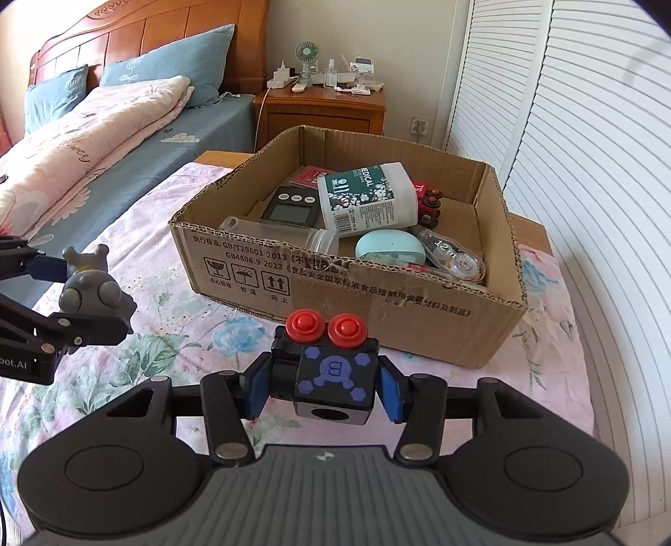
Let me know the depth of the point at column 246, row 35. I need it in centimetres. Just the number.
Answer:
93.1
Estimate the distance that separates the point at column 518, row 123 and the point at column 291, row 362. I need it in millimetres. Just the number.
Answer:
765
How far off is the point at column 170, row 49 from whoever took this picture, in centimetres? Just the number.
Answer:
86.9
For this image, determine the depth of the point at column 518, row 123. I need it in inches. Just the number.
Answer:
22.1
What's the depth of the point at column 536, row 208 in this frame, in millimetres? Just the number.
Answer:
515
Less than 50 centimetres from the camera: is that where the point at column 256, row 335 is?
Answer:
Yes
